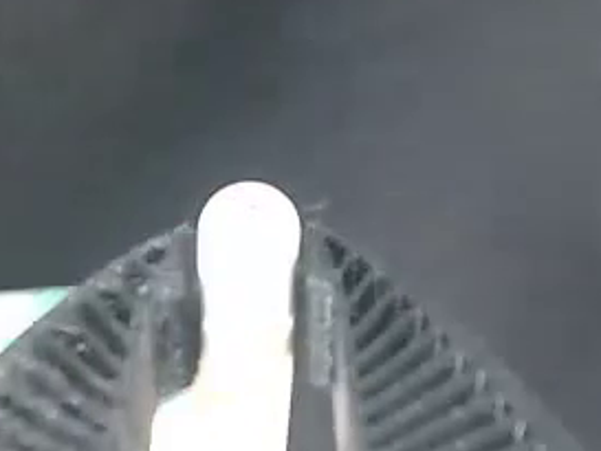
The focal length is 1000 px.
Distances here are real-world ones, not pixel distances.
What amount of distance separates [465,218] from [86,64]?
10.6 centimetres

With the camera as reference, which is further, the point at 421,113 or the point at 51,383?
the point at 421,113

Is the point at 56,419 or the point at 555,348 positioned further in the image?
the point at 555,348

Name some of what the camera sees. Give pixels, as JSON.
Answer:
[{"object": "thin white stick", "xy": [245, 346]}]

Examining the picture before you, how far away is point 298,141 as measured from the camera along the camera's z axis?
25.8 cm

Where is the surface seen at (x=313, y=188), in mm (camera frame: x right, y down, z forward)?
(3, -10, 259)

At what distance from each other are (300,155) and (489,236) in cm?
5.5

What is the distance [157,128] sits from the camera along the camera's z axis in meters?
0.254

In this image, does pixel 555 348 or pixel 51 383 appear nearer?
pixel 51 383

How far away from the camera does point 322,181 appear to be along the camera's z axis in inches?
10.22

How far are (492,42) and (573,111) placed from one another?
1.13 inches

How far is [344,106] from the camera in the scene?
0.259 meters

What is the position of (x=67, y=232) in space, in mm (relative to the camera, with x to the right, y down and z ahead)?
(-59, 2, 254)

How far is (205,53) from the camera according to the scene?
0.255 metres

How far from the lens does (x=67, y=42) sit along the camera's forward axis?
0.251m

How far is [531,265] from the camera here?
266 mm

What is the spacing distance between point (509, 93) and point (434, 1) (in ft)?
0.104

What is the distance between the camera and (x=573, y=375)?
26.9 cm
